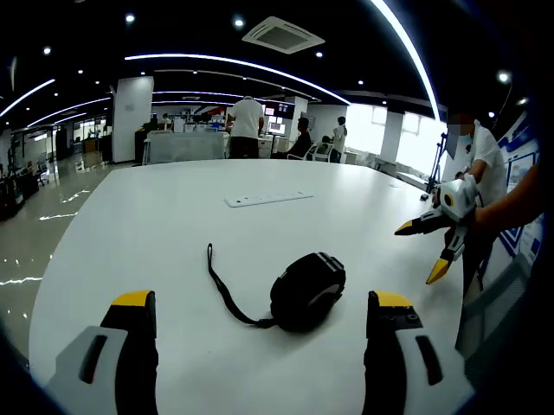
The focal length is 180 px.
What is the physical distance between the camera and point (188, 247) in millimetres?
277

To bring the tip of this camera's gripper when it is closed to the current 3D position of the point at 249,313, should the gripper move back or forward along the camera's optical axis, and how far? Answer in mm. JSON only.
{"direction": "forward", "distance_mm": 72}

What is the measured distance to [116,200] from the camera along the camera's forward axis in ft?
1.26

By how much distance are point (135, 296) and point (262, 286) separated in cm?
17.5

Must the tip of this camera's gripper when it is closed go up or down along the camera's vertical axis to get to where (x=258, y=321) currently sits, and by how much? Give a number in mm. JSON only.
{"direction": "down", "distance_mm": 66}

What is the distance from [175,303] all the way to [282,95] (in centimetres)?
787.0

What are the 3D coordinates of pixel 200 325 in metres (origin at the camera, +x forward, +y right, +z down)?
(0.160, -0.075, 0.125)

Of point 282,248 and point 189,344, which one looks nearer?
point 189,344

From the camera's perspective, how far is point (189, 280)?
0.709 feet

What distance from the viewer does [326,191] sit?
67.4 cm

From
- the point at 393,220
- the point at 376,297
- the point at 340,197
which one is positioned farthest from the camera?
the point at 340,197

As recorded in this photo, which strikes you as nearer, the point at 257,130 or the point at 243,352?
the point at 243,352

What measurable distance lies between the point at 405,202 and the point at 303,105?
7.13 m

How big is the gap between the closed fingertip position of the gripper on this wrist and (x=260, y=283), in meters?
0.13

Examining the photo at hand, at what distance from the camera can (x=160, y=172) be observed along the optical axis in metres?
0.66

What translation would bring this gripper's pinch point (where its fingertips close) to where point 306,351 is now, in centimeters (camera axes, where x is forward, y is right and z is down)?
(3.1, 3.6, 9.0)

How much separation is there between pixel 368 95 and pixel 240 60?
401.1 centimetres

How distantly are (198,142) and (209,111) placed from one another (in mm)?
5971

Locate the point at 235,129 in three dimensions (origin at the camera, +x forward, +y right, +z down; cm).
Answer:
(285.1, -58.9, -138.6)

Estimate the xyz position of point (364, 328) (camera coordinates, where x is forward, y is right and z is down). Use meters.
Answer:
(0.171, 0.120, 0.148)

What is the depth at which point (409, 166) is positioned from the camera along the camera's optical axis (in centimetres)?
401.7

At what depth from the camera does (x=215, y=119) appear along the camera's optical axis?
5551 millimetres

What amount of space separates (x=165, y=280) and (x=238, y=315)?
11.1 cm

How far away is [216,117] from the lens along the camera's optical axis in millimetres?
5557

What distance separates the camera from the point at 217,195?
49.5cm

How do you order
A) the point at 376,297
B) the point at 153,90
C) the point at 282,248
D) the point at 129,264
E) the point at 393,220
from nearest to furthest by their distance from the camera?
1. the point at 376,297
2. the point at 129,264
3. the point at 282,248
4. the point at 393,220
5. the point at 153,90

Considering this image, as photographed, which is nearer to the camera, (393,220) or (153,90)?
(393,220)
